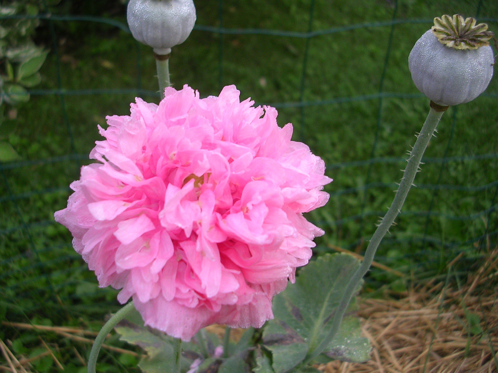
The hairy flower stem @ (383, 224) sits 0.333 metres from the camera.
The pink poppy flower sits 0.298 metres from the camera.
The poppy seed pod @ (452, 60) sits 0.291 metres from the camera.
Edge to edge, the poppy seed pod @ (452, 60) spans 0.038 metres.
